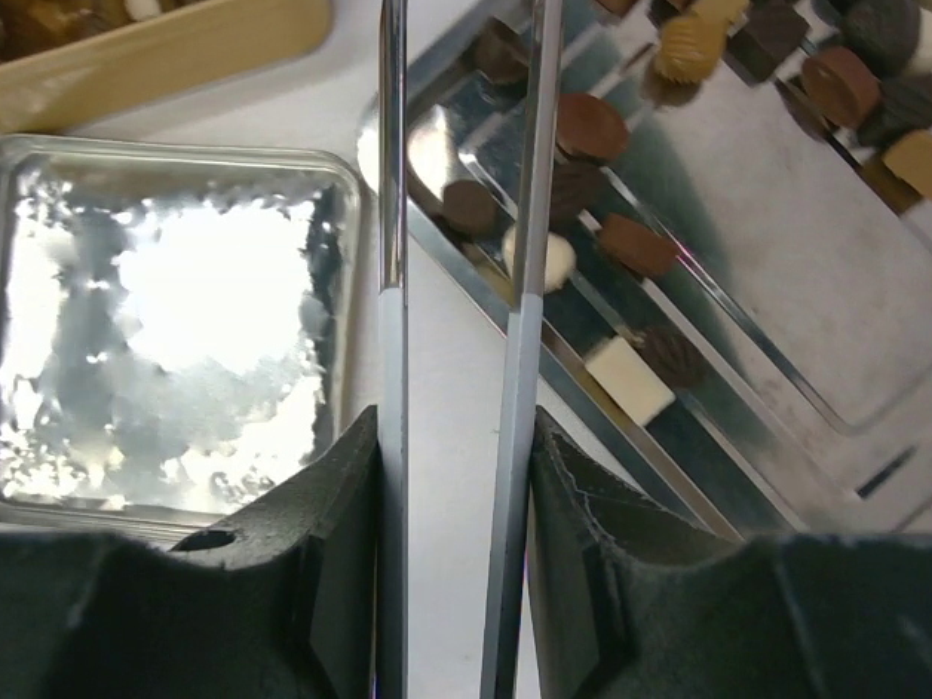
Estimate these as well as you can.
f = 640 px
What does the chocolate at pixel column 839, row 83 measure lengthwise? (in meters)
Approximately 0.035 meters.

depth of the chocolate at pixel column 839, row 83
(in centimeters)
Its depth is about 27.3 centimeters.

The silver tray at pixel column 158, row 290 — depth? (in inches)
Its depth is about 12.0 inches.

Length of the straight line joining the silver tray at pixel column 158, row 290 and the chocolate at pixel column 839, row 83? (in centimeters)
Somewhere around 32.0 centimeters.

